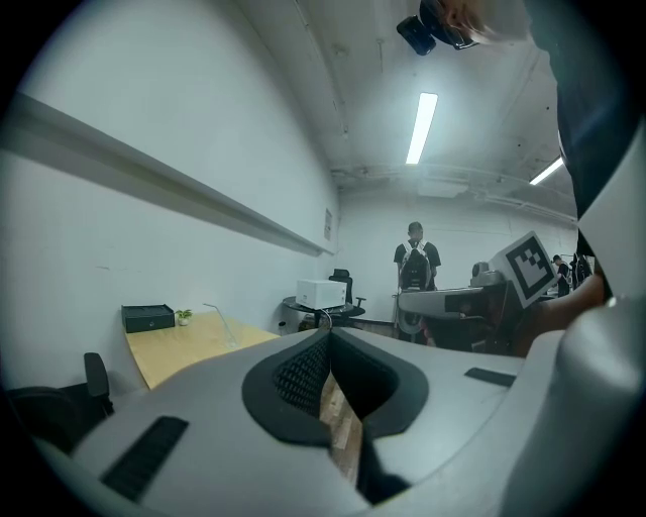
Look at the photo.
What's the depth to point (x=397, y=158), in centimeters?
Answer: 215.6 centimeters
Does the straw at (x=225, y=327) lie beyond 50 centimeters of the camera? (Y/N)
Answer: Y
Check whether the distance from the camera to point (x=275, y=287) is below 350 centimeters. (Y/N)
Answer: Y
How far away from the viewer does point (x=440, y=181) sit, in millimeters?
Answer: 2231 millimeters
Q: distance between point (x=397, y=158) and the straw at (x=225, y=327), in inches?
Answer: 120.5 inches
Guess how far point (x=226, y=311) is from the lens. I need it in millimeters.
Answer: 983 millimeters
